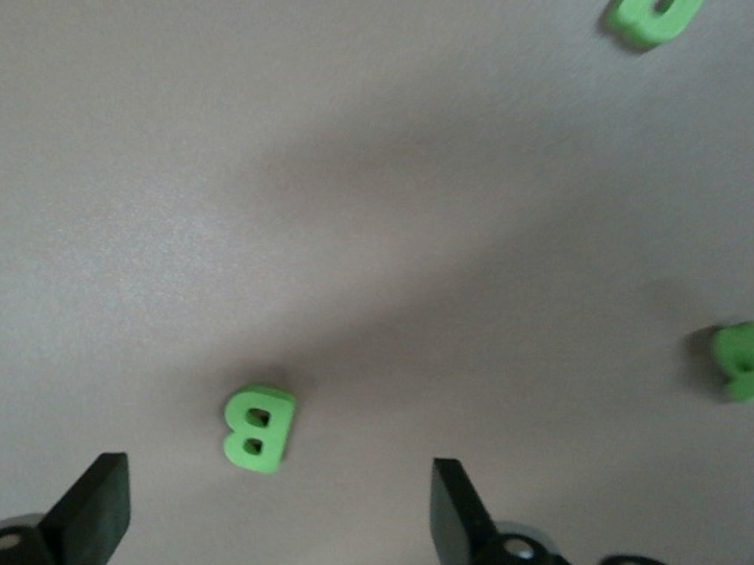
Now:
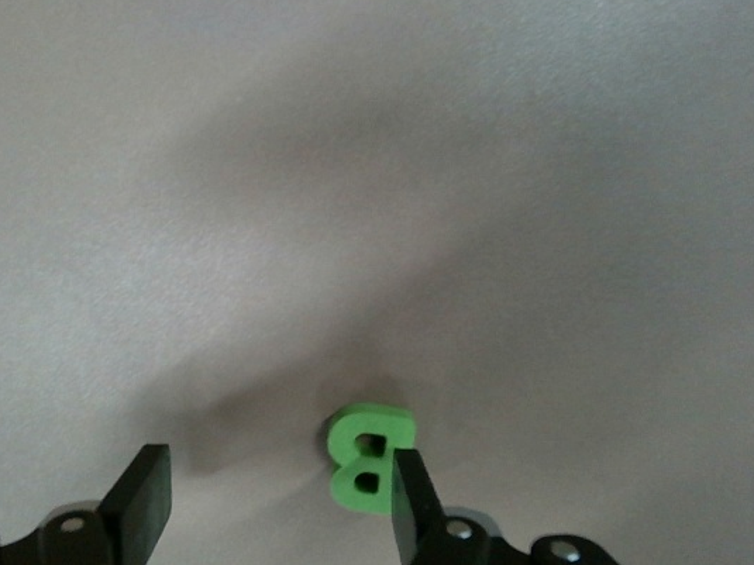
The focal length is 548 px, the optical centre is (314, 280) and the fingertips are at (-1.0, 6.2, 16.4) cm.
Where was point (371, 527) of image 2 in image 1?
[260, 482]
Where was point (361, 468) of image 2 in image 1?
[249, 435]
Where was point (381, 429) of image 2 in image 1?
[266, 406]
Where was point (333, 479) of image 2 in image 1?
[228, 442]
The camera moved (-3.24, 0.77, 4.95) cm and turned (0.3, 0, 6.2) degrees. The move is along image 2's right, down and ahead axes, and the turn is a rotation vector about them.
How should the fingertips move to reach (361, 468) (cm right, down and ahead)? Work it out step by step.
In image 1: (249, 435)
Lens distortion: small
Without the rotation = (249, 435) rotated by (-0.3, 0, -6.2) degrees = (266, 444)
Parallax in x = 266 - 361 = -95 px
Pixels from centre = 266 - 314 = -48 px
Depth = (focal length × move right - pixels from centre × move ahead) / parallax = (548 × (-3.24) - (-48) × 4.95) / (-95) = (-1775.52 - (-237.6)) / (-95) = -1537.92 / (-95) = 16.2 cm
Right of the camera = (x - centre x) × depth / focal length = (361 - 314) × 16.2 / 548 = 1.4 cm
Down from the camera = (y - centre y) × depth / focal length = (468 - 280) × 16.2 / 548 = 5.6 cm
From the fingertips = (right, down, depth) - fingertips = (1.4, 5.6, 16.2) - (-1.0, 6.2, 16.4) = (2.4, -0.6, -0.2) cm
If I closed now, would that point be between the fingertips? maybe
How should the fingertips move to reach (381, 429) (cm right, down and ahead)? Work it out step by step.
In image 1: (266, 406)
Lens distortion: small
Without the rotation = (266, 406) rotated by (-0.3, 0, -6.2) degrees = (280, 413)
Parallax in x = 280 - 381 = -101 px
Pixels from centre = 280 - 314 = -34 px
Depth = (focal length × move right - pixels from centre × move ahead) / parallax = (548 × (-3.24) - (-34) × 4.95) / (-101) = (-1775.52 - (-168.3)) / (-101) = -1607.22 / (-101) = 15.9 cm
Right of the camera = (x - centre x) × depth / focal length = (381 - 314) × 15.9 / 548 = 1.9 cm
Down from the camera = (y - centre y) × depth / focal length = (429 - 280) × 15.9 / 548 = 4.3 cm
From the fingertips = (right, down, depth) - fingertips = (1.9, 4.3, 15.9) - (-1.0, 6.2, 16.4) = (2.9, -1.9, -0.5) cm
If I closed now, would that point be between the fingertips? no
